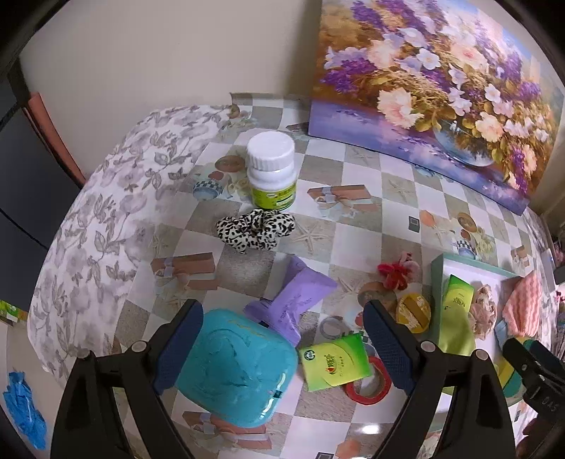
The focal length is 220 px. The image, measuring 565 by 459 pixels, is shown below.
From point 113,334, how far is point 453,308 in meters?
0.440

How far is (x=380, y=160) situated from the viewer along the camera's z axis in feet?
1.109

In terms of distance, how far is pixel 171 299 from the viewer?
0.236m

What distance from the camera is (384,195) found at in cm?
30.2

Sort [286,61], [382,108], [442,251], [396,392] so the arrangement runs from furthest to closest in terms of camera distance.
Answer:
[286,61] > [382,108] > [442,251] > [396,392]

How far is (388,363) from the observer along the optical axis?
7.5 centimetres

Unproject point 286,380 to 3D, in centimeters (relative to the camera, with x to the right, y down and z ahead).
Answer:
(0.3, 9.6, 13.0)

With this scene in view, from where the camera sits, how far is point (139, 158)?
36.1cm

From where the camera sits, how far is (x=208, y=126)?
0.393 metres

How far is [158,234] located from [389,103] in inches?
16.68

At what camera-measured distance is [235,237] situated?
234 millimetres

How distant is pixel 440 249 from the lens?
260 millimetres

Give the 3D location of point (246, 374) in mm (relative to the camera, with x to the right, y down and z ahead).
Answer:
(-24, 90, 127)

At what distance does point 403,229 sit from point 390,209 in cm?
3.5

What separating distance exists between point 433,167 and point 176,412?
562 mm

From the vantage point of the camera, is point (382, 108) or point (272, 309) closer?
point (272, 309)

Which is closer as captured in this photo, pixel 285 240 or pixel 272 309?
pixel 272 309
